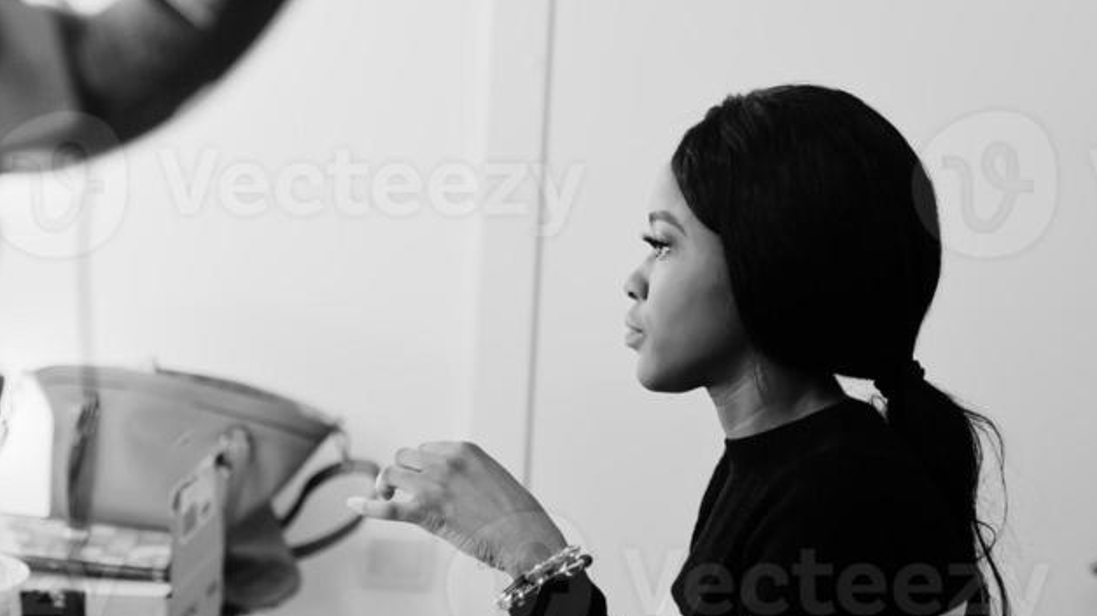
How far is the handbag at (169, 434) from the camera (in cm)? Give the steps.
Endpoints: (36, 370), (356, 532)
Real size ~ 42.1 cm
Size in the image = sqrt((356 - 36)**2 + (532 - 370)**2) = 359 px
Focal length ~ 1930 px
Depth = focal length * real size / size in the image = 1930 * 42.1 / 359 = 226.3 cm
